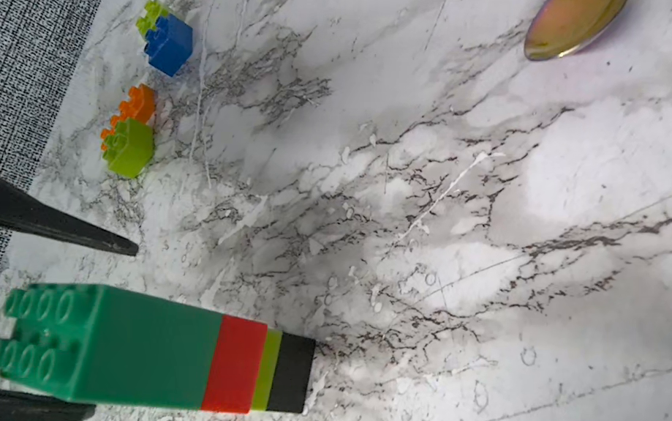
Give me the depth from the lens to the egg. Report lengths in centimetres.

not visible

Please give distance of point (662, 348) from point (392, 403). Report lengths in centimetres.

10.5 cm

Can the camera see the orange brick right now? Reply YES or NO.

YES

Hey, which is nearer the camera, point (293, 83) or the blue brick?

point (293, 83)

